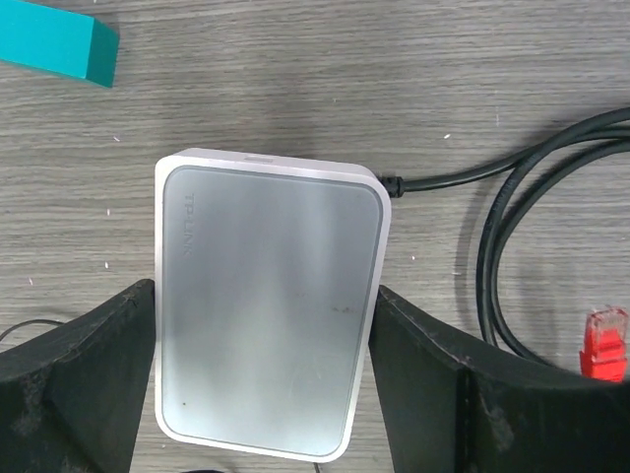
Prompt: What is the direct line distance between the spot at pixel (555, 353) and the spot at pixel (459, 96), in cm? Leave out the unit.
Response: 13.3

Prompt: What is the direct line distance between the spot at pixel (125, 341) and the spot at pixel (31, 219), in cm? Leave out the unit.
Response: 13.9

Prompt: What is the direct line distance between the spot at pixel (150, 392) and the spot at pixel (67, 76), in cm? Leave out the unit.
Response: 15.9

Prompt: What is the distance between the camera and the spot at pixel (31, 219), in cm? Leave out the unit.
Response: 20.1

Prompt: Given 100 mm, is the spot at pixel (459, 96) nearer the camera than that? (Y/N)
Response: N

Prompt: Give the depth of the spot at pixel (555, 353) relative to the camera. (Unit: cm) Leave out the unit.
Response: 21.9

